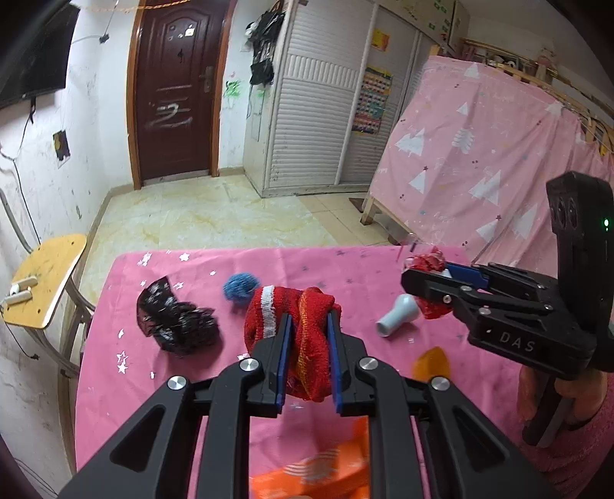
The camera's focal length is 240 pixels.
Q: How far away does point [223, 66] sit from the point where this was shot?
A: 1.48 m
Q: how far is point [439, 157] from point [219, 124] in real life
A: 1.94 m
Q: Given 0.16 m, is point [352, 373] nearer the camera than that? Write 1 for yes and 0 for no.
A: 1
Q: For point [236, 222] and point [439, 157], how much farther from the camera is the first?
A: 0.42 m
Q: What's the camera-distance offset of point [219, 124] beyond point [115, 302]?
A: 1.71 m
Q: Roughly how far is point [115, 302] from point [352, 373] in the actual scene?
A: 0.26 m
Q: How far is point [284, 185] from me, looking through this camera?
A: 2.02 m
